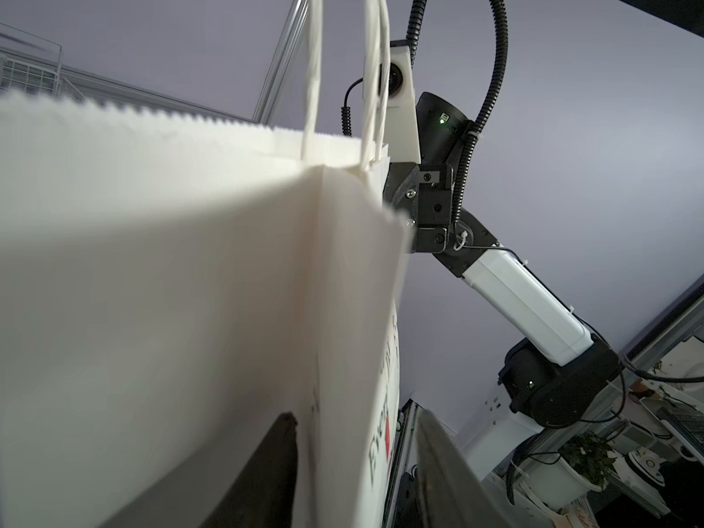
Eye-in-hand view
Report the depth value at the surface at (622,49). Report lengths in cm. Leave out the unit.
54.0
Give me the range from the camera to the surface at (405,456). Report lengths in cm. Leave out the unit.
67.4
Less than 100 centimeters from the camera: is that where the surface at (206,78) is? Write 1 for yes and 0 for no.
1
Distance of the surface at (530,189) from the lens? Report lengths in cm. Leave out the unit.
63.0
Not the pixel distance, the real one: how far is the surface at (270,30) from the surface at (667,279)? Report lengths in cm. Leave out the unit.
97.7
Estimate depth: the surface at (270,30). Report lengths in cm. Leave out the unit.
67.2
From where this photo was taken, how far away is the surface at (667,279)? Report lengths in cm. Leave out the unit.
59.4
